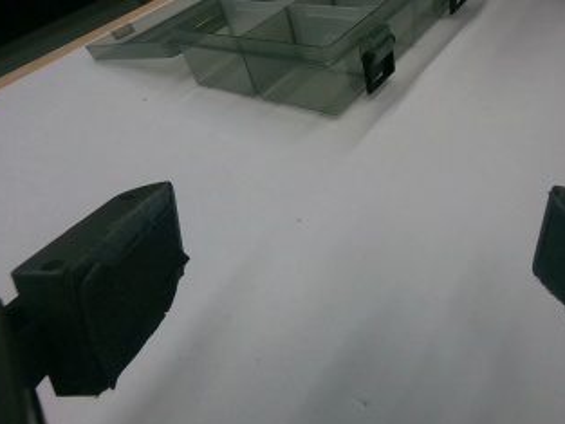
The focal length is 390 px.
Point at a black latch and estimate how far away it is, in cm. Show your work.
Pixel: (376, 46)
Edges: (378, 26), (378, 87)
Apparent size = 87 - 26 = 61 px
Physical size ≈ 3.3 cm
Depth = focal length * physical size / apparent size = 390 * 3.3 / 61 = 21.1 cm
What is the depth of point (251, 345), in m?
0.139
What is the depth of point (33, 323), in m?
0.063
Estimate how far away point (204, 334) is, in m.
0.145
